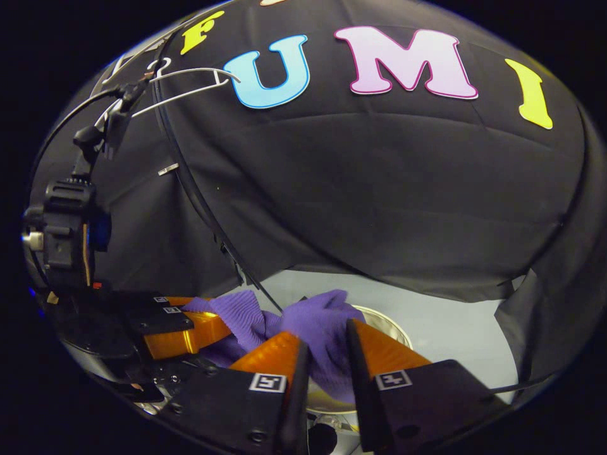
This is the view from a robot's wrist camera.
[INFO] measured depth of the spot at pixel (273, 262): 48 in
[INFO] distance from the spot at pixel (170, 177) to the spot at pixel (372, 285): 44 in
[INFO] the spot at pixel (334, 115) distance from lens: 19 in
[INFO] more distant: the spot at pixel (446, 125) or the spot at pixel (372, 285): The spot at pixel (372, 285)
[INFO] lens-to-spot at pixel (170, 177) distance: 30 in
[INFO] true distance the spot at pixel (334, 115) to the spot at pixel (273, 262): 39 in
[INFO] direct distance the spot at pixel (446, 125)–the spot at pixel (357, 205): 16 in
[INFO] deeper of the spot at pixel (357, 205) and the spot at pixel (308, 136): The spot at pixel (357, 205)
